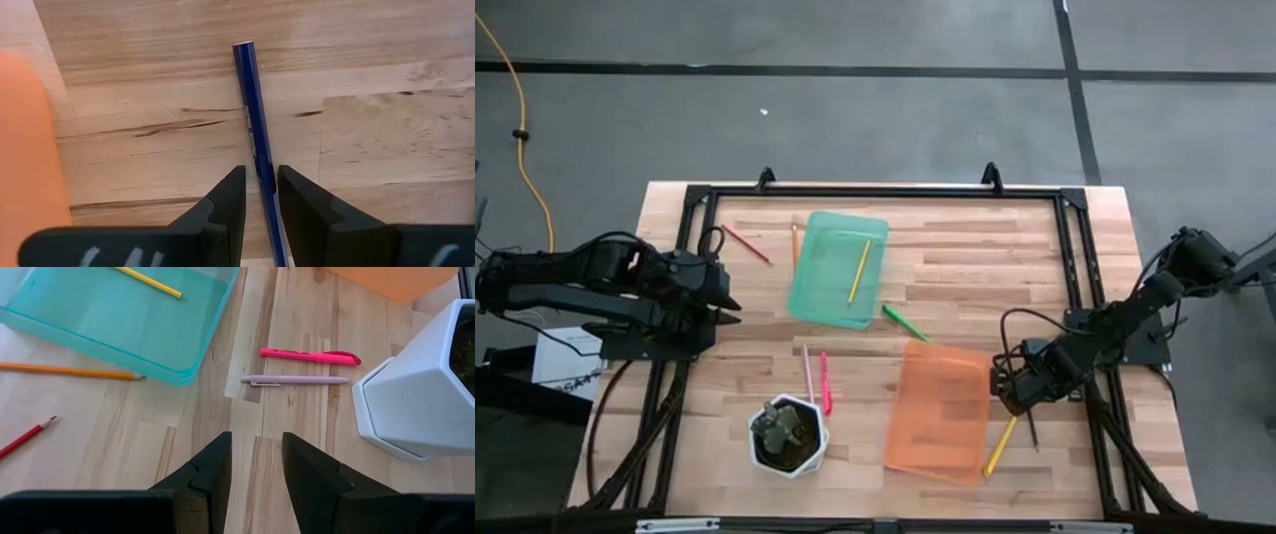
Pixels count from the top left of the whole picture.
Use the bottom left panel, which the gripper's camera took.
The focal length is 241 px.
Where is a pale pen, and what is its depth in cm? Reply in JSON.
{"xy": [295, 380], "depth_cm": 30.6}
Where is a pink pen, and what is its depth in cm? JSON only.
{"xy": [311, 356], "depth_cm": 31.4}
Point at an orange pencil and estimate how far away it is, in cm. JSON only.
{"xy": [70, 371], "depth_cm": 26.8}
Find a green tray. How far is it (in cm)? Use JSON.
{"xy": [127, 326], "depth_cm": 29.5}
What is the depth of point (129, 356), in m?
0.235
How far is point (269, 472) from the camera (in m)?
0.276
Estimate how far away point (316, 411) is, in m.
0.304
